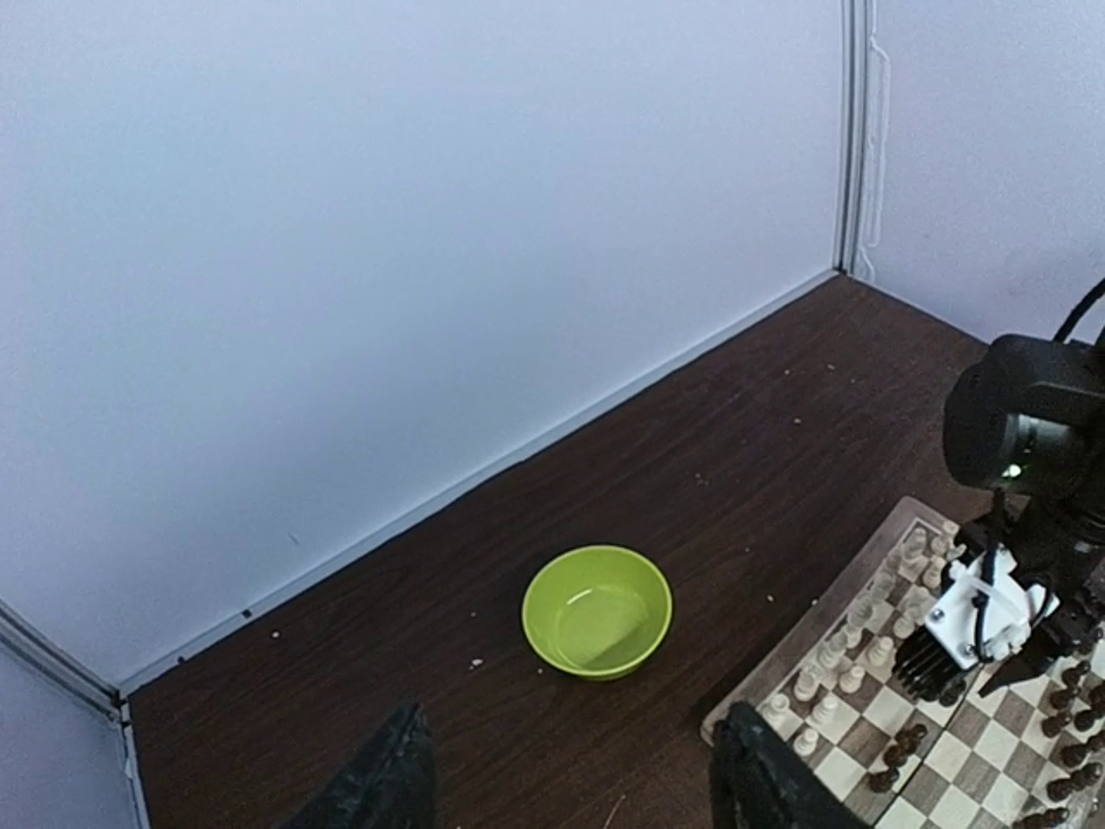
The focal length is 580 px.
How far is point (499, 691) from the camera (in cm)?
43.3
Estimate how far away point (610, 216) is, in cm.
57.4
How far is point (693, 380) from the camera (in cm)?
68.1
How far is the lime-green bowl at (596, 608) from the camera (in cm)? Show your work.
Actual size ≈ 10.6 cm
Edge pixels: (550, 563), (644, 657)
Apparent size = √((644 - 550)² + (657 - 563)²) = 133 px
Distance = focal length × actual size / apparent size = 580 × 10.6 / 133 = 46.2 cm
